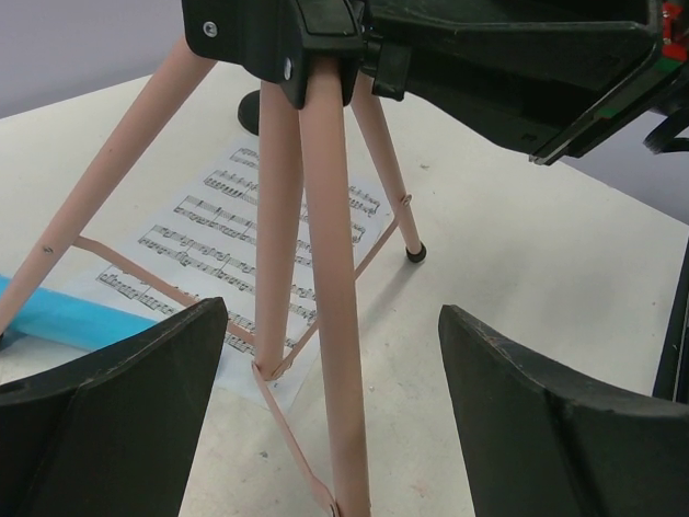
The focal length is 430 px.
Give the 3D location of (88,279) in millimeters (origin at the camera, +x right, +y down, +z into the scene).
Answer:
(-215, 18, 358)

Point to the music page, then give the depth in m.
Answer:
(216, 230), 0.419 m

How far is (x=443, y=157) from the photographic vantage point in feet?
1.878

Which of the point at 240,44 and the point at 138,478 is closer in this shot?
the point at 138,478

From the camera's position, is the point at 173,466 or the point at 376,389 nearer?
the point at 173,466

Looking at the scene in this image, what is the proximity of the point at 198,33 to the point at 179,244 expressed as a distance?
0.294 m

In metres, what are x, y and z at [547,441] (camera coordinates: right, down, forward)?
(0.033, 0.030, 0.068)

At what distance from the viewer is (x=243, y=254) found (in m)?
0.405

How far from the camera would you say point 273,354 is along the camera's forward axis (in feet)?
0.814

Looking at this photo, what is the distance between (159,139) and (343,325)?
45.6 cm

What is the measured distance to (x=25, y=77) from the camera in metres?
0.494

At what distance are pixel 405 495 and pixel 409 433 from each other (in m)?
0.043

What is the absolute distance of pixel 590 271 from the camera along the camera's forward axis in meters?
0.466

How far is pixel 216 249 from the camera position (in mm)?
403

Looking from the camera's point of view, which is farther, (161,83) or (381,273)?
(381,273)

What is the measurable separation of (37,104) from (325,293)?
570mm

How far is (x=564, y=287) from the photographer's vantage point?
1.452 feet

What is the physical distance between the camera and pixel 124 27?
55.2cm
